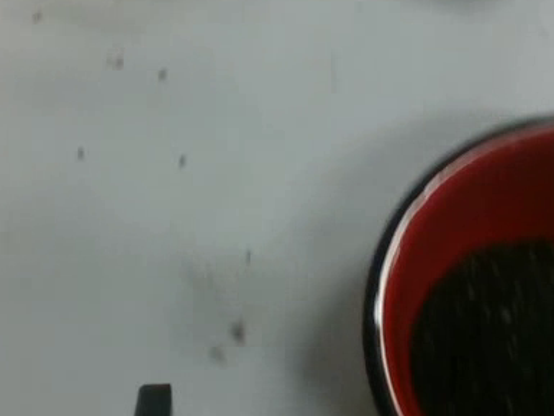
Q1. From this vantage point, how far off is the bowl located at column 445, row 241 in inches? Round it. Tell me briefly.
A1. Maybe 12 in.

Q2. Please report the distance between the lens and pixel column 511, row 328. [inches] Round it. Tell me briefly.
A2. Depth: 13 in.

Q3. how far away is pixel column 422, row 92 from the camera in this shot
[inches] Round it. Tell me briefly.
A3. Estimated at 15 in.

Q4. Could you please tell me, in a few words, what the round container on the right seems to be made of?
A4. Glossy ceramic or plastic

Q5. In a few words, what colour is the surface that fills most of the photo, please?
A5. White or light grey

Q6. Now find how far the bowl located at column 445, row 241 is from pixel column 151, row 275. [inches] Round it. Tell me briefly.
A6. Roughly 4 in.

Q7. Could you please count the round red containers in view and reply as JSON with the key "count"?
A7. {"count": 1}

